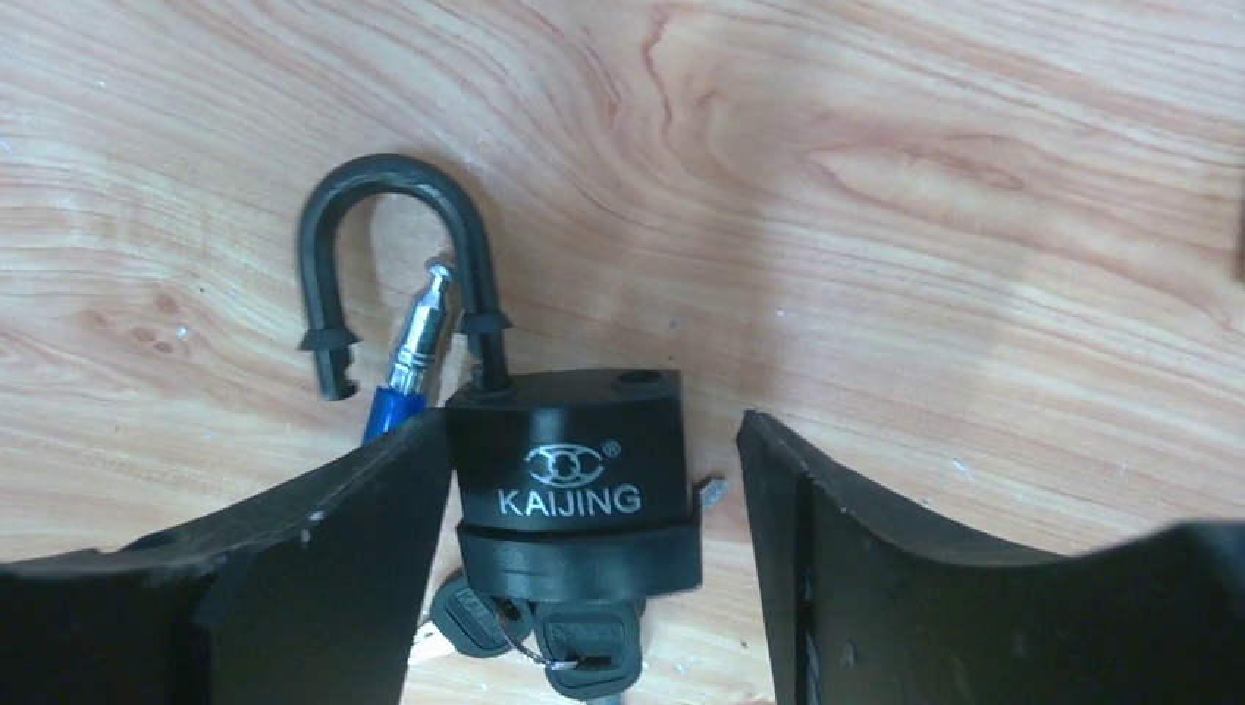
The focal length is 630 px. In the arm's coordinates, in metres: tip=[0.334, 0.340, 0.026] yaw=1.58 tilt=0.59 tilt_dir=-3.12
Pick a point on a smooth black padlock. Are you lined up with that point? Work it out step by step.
Smooth black padlock: at (582, 505)
Where the gripper would land: (591, 425)
Error right in the image ≈ -0.001 m
Error up in the image ≈ -0.010 m
Image right, in the arm's axes = (cos(yaw), sin(yaw)) = (cos(1.58), sin(1.58)) = (-0.009, 1.000)
Image up, in the arm's axes = (-sin(yaw), cos(yaw)) = (-1.000, -0.009)
Move = error right × image right + error up × image up = -0.001 × (-0.009, 1.000) + (-0.010) × (-1.000, -0.009) = (0.010, -0.001) m
New position = tip + move = (0.334, 0.340) + (0.010, -0.001) = (0.344, 0.339) m
Length of the move = √(0.010² + (-0.001)²) = 0.010 m
Lined up (within 0.02 m)? 0.010 < 0.02, so yes
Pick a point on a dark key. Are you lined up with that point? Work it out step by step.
Dark key: at (585, 630)
Where the gripper would land: (591, 425)
Error right in the image ≈ -0.001 m
Error up in the image ≈ -0.050 m
Image right, in the arm's axes = (cos(yaw), sin(yaw)) = (cos(1.58), sin(1.58)) = (-0.009, 1.000)
Image up, in the arm's axes = (-sin(yaw), cos(yaw)) = (-1.000, -0.009)
Move = error right × image right + error up × image up = -0.001 × (-0.009, 1.000) + (-0.050) × (-1.000, -0.009) = (0.050, -0.001) m
New position = tip + move = (0.334, 0.340) + (0.050, -0.001) = (0.384, 0.339) m
Length of the move = √(0.050² + (-0.001)²) = 0.050 m
Lined up (within 0.02 m)? 0.050 ≥ 0.02, so no
